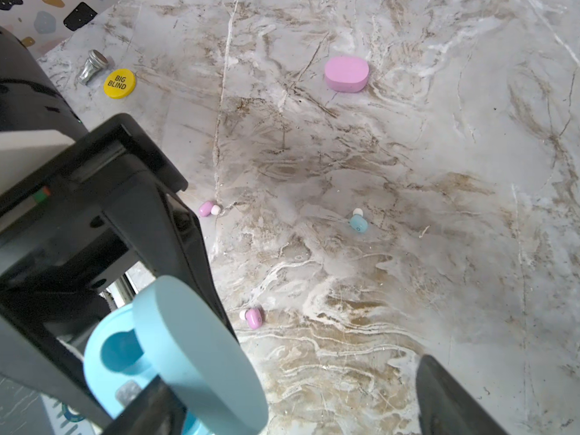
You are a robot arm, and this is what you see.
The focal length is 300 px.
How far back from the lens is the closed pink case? approximately 39.5 centimetres
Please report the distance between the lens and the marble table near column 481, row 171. approximately 35.9 centimetres
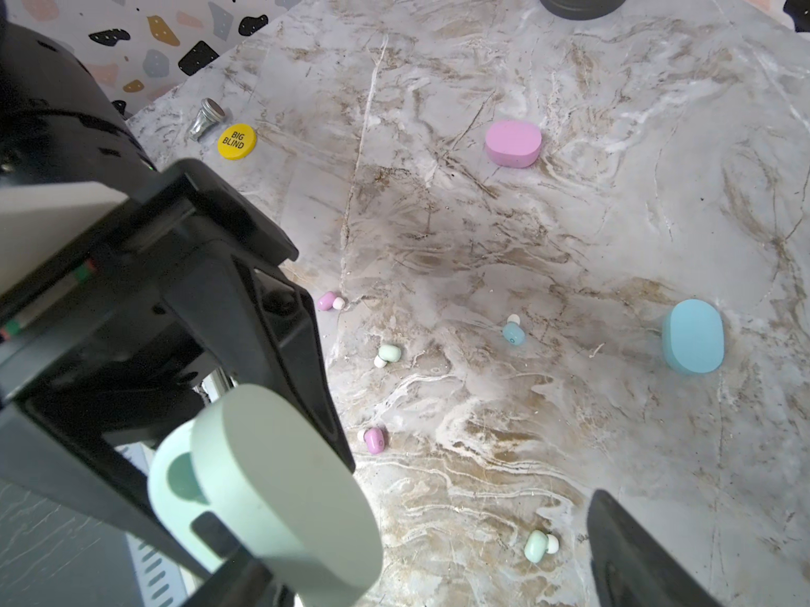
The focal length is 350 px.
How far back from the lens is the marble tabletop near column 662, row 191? approximately 35.8 centimetres
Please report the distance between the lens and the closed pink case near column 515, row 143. approximately 36.9 centimetres
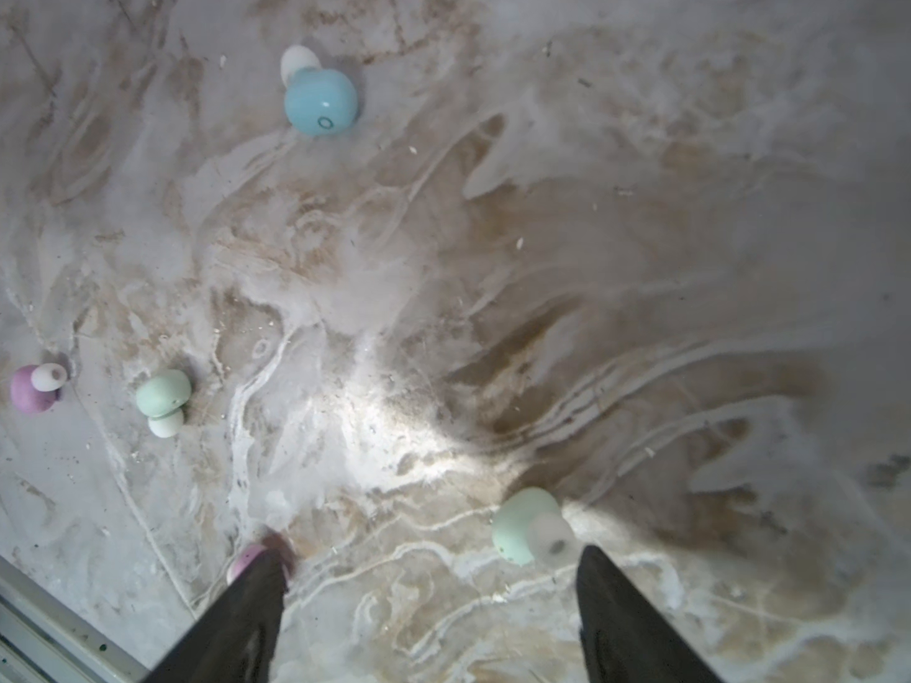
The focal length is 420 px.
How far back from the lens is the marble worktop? approximately 9.7 centimetres
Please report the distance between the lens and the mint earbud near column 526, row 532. approximately 11.4 centimetres
